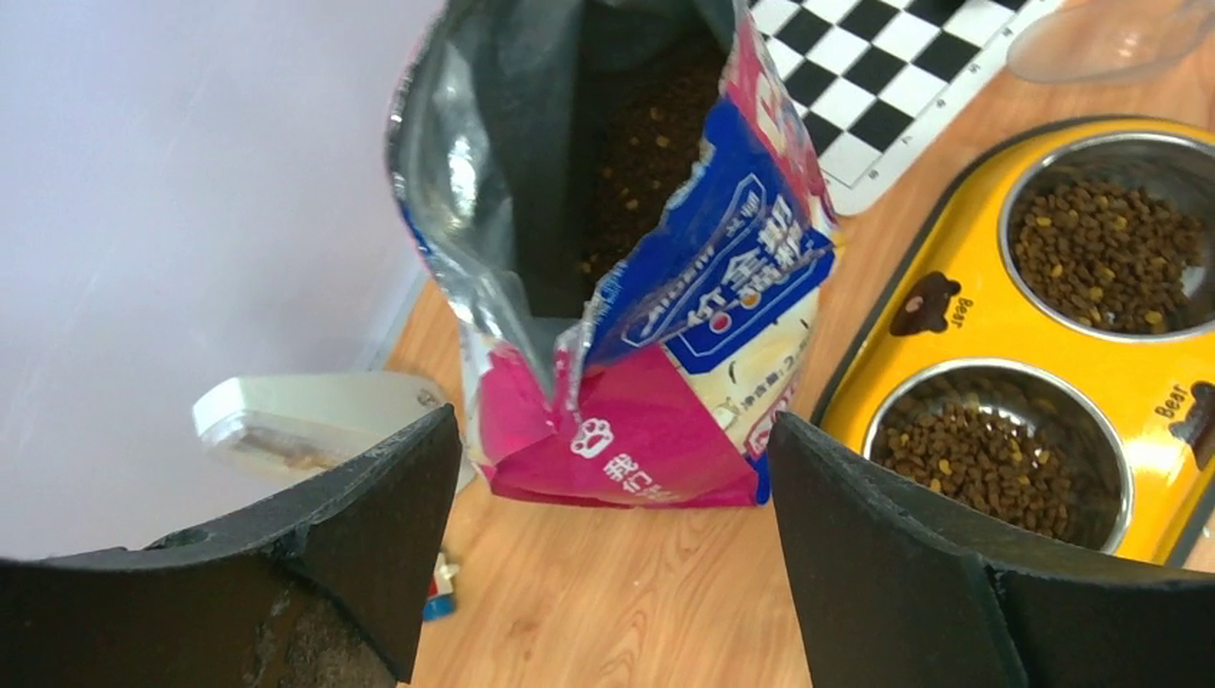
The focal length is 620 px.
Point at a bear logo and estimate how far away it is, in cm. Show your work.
Position in the image: (921, 314)
Edges: (913, 334), (946, 277)
Size in pixels = sqrt((946 - 913)^2 + (334 - 277)^2) = 66 px
Physical size ≈ 4.4 cm
Distance = focal length * physical size / size in pixels = 620 * 4.4 / 66 = 41.3 cm
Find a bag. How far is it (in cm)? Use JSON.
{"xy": [635, 347], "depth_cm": 22.7}
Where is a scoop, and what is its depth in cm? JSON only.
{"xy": [1111, 39], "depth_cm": 44.4}
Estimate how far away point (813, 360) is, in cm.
45.7
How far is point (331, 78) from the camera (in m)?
0.473
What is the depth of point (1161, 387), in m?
0.345
